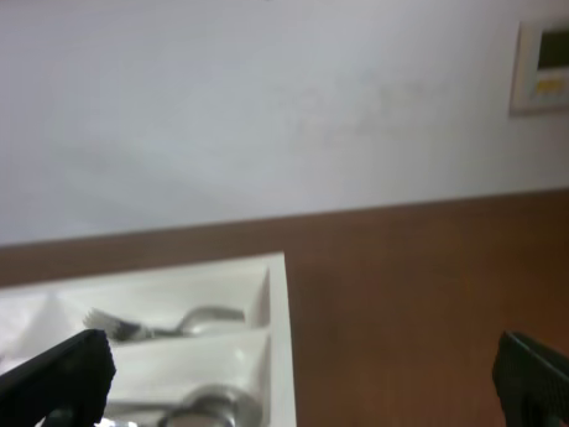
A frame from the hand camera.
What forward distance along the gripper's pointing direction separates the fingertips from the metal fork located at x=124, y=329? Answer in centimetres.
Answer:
approximately 25.6 centimetres
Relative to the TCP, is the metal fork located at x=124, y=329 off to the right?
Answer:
no
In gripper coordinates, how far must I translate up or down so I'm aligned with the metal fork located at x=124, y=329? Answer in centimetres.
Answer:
down by 22.7 centimetres
